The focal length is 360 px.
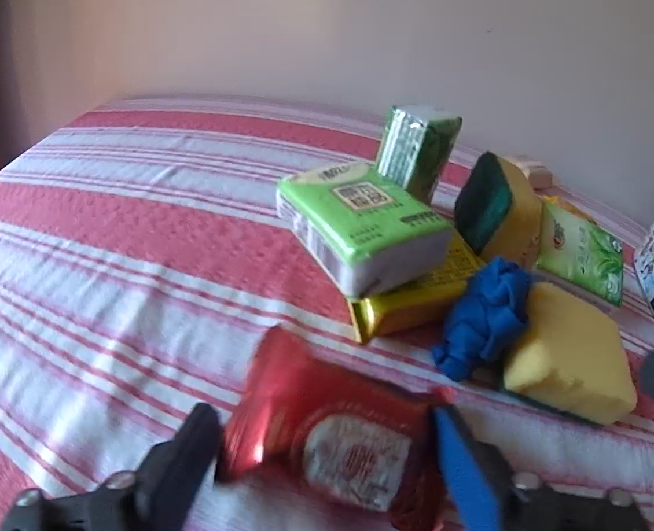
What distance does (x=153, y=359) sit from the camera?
4.64 inches

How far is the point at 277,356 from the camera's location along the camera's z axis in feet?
0.345

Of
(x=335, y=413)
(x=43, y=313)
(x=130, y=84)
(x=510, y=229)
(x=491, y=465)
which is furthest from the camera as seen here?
(x=130, y=84)

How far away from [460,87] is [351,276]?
0.967 feet

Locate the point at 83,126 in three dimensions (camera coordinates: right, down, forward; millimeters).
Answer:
(-258, -159, 293)

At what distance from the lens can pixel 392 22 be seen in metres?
0.281

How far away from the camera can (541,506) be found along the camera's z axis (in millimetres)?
54

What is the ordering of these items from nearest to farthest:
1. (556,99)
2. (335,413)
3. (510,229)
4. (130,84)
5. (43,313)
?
(335,413) → (43,313) → (510,229) → (556,99) → (130,84)

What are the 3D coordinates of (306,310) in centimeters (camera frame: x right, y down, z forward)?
(-0.8, 1.8, 14.3)

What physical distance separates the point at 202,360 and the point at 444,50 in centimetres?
33.9

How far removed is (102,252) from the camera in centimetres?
15.7

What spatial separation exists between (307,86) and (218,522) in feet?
1.230

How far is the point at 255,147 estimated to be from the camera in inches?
9.96

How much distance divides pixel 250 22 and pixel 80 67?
25.7 cm

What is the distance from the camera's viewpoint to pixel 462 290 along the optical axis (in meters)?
0.138

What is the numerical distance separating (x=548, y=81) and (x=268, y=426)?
38.4 centimetres

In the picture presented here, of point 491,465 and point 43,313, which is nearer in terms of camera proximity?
point 491,465

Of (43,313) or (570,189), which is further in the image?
(570,189)

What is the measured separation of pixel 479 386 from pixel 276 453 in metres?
0.086

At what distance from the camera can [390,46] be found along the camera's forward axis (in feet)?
0.979

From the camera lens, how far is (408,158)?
163 millimetres

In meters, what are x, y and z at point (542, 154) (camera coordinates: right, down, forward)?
(0.232, -0.130, 0.323)

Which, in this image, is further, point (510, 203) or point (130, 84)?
point (130, 84)
